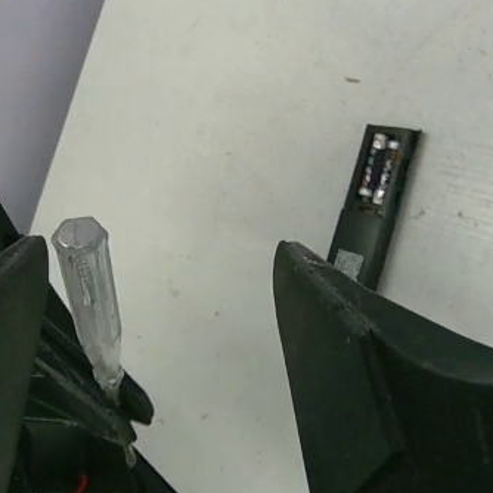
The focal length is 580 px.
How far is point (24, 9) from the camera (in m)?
0.73
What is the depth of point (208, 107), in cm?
53.3
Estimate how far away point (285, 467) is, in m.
0.39
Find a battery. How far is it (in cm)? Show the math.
Pixel: (365, 232)
Edges: (346, 195), (399, 210)
Size in pixels = sqrt((399 - 346)**2 + (210 - 195)**2) = 55 px
Physical size ~ 3.6 cm
Distance = focal length * physical size / size in pixels = 580 * 3.6 / 55 = 38.0 cm
